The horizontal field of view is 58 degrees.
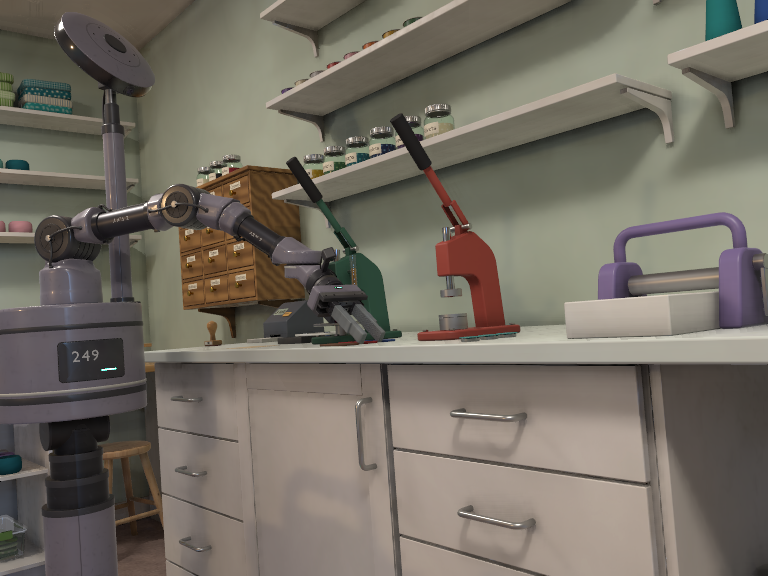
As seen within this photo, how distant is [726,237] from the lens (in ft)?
4.544

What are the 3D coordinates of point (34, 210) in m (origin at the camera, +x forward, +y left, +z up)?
(3.309, 1.666, 0.369)

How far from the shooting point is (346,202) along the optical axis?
232.2 cm

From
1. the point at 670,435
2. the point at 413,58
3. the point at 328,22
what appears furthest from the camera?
the point at 328,22

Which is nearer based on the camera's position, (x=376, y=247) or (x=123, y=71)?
(x=123, y=71)

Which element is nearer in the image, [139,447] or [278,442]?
[278,442]

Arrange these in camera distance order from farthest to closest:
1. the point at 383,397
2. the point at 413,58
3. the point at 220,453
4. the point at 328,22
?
the point at 328,22 > the point at 413,58 > the point at 220,453 > the point at 383,397

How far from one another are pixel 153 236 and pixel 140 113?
26.17 inches

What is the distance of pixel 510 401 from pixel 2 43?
10.762 ft

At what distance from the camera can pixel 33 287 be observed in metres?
3.279

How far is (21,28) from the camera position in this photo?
10.773ft

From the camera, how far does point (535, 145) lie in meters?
1.731

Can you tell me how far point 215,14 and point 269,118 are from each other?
26.41 inches

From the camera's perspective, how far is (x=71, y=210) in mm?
3419

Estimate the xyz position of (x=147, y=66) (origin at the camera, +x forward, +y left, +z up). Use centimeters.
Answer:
(191.9, 65.4, 61.2)

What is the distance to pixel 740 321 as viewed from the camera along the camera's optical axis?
35.05 inches

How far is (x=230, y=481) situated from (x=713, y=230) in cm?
123.2

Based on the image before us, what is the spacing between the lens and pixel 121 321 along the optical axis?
1643 millimetres

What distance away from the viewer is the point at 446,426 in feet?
3.706

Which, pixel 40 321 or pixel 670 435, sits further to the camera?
pixel 40 321

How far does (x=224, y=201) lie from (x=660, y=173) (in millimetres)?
947

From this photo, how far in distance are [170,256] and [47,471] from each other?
1.139 m

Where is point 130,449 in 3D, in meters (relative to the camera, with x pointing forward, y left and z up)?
(2.957, 1.079, -0.688)
